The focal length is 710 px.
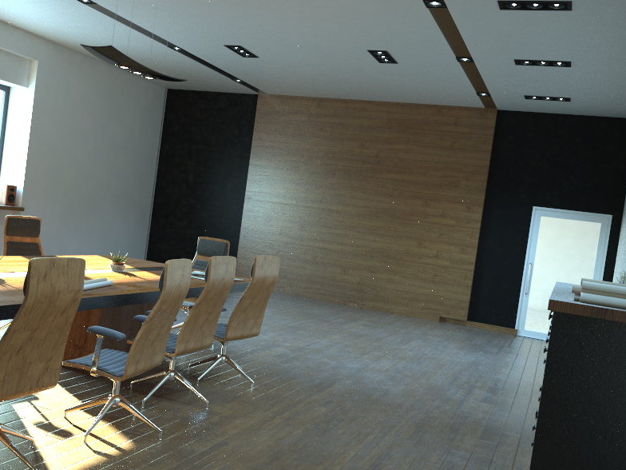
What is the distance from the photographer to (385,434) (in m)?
5.14

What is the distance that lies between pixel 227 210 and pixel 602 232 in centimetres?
671

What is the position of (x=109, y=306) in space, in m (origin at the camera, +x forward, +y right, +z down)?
(4.63, -1.35, 0.47)

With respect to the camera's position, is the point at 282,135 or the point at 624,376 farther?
the point at 282,135

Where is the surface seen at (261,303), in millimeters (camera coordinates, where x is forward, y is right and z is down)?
(6064, -444, 587)

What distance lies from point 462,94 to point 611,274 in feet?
12.2

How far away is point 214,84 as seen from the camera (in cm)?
1314

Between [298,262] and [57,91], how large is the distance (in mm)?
5162

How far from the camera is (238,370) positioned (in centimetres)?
598

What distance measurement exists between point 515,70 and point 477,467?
607cm

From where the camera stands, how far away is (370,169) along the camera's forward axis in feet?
41.9

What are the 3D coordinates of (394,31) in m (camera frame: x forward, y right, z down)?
(8.17, 0.92, -2.32)

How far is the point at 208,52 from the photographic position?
10.5 meters

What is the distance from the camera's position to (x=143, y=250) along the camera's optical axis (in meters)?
14.3

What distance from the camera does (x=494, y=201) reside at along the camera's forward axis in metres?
12.1

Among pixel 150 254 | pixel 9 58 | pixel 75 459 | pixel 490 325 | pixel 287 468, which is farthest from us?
pixel 150 254

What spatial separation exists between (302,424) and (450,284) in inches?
299

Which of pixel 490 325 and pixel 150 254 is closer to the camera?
pixel 490 325

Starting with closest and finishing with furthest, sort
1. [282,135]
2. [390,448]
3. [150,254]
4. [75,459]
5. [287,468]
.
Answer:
[75,459], [287,468], [390,448], [282,135], [150,254]

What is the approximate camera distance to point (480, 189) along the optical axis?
12130 mm

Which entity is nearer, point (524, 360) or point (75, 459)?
point (75, 459)

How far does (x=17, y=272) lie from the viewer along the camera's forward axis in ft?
16.9

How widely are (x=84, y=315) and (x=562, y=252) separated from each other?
8.54 m
